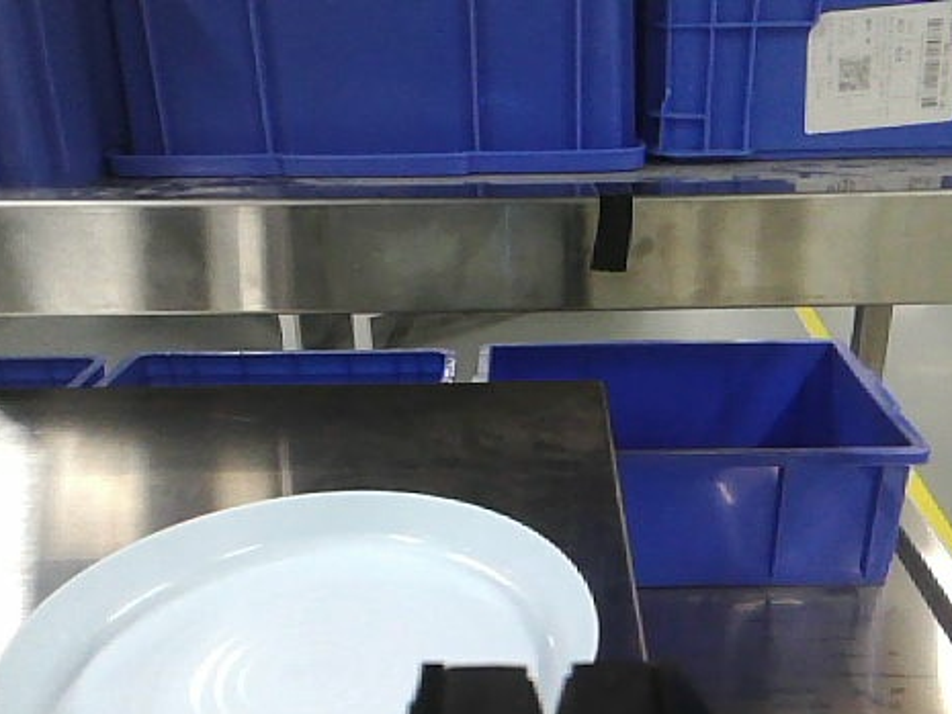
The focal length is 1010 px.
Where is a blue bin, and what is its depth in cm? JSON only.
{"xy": [715, 471], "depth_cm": 111.0}
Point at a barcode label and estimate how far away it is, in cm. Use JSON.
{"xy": [883, 62], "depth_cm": 62.9}
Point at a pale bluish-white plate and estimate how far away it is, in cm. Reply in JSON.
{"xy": [197, 706], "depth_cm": 29.8}
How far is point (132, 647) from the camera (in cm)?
32.5
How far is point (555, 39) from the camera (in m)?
0.641
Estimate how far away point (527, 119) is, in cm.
65.6
